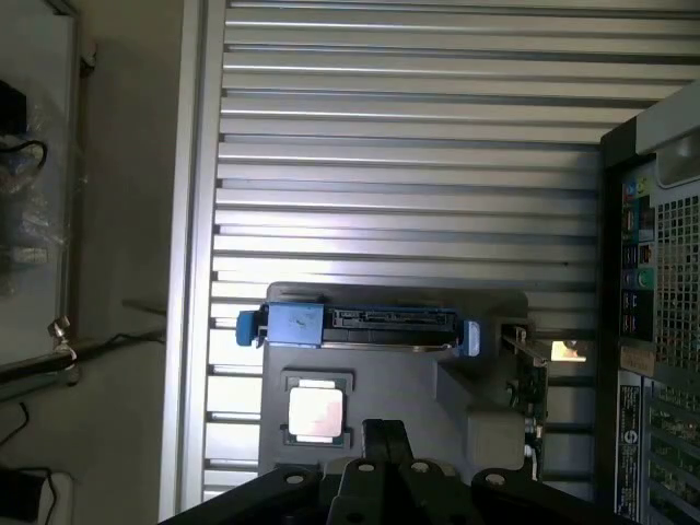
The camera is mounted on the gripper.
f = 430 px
Taking depth into account, the spot at pixel <96, 450> and the spot at pixel <220, 370> are 1.143 metres apart.
Comparing the spot at pixel <96, 450> with the spot at pixel <613, 118>, the object at greater depth is the spot at pixel <96, 450>.
Of the spot at pixel <220, 370> and the spot at pixel <147, 140>, the camera is farther from the spot at pixel <147, 140>.
From the viewpoint of this photo, the spot at pixel <538, 150> is 0.371 metres away.
The camera's distance to the spot at pixel <630, 54> comes out to 0.371 metres.
The distance of the spot at pixel <246, 308> from the spot at pixel <147, 140> is about 1.099 metres.
